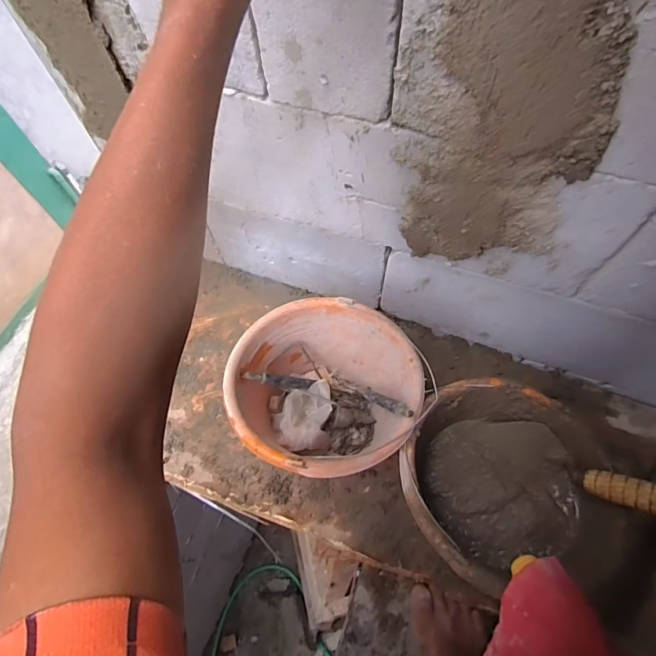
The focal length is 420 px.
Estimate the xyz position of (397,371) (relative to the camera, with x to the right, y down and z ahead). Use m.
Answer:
(0.100, 0.062, 0.605)

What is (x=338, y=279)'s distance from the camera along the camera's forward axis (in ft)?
2.479

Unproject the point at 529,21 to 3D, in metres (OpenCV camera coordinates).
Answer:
(0.151, -0.228, 0.313)

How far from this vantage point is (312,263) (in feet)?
2.464

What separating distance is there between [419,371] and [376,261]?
0.202 meters

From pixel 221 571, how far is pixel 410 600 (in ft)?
3.993

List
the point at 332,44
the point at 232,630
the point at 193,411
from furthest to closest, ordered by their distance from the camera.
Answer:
the point at 232,630, the point at 193,411, the point at 332,44

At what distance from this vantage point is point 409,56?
374 millimetres

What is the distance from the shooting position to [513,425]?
23.54 inches

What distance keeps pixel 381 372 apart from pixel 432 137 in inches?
13.59

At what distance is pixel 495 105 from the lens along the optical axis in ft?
1.230

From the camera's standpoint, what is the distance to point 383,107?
0.429 meters

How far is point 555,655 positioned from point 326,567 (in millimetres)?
874

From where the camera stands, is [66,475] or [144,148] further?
[144,148]

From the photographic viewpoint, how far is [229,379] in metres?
0.557

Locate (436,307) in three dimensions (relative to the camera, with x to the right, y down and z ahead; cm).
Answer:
(18.5, -3.5, 71.3)

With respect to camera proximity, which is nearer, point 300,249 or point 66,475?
point 66,475

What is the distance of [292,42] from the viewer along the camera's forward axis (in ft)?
1.320

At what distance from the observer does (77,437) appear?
0.589ft

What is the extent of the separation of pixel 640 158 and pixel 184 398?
2.248ft

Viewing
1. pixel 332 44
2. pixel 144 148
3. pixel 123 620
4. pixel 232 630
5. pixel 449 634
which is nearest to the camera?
pixel 123 620

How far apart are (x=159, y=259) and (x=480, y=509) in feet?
1.726

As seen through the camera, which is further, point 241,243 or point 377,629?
point 241,243
